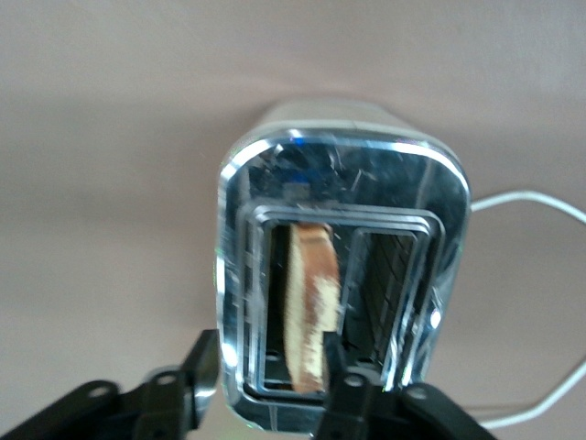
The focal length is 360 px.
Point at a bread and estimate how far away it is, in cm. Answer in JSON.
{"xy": [312, 292], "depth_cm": 18.6}
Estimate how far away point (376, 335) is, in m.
0.280
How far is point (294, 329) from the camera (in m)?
0.203
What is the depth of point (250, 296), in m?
0.232
